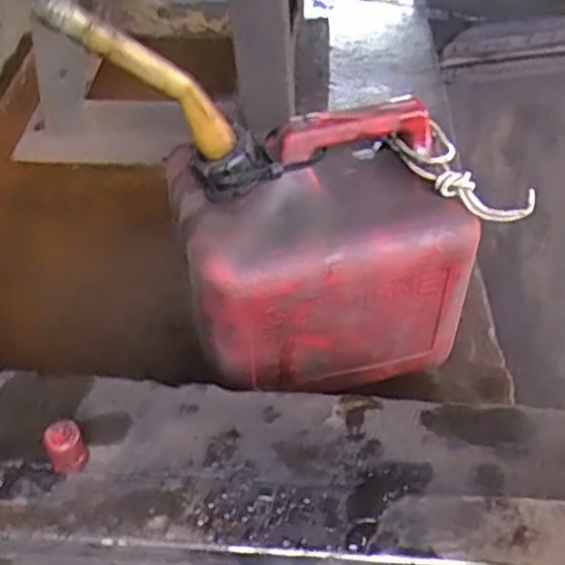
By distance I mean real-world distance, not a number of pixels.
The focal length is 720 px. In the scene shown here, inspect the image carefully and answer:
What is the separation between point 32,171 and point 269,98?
13.77 inches

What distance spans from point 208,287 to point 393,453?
187 millimetres

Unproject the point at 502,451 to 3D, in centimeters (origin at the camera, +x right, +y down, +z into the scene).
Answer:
(15.6, 12.0, 51.0)

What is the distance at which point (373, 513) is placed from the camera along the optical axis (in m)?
0.475

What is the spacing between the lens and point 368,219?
58.9 cm

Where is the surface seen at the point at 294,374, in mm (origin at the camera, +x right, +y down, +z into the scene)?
(11, 82, 637)

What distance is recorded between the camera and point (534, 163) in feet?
4.422

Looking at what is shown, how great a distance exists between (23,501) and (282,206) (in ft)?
0.960

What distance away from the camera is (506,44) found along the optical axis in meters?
1.229

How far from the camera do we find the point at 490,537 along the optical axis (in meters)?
0.462

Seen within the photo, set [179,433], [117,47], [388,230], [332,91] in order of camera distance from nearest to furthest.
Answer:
[117,47], [179,433], [388,230], [332,91]

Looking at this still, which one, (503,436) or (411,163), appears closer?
(503,436)

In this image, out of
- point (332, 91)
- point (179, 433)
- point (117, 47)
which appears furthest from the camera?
point (332, 91)

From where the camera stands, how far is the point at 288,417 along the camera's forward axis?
0.526 m

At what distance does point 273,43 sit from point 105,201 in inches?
11.36

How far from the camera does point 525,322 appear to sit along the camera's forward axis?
1.364 metres

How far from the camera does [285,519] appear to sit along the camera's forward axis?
470mm

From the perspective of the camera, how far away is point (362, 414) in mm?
528

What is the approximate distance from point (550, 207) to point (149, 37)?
2.637 ft

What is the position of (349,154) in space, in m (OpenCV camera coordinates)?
(0.057, -0.109, 0.630)

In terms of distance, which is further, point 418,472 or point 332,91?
point 332,91

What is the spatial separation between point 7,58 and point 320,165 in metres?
0.716
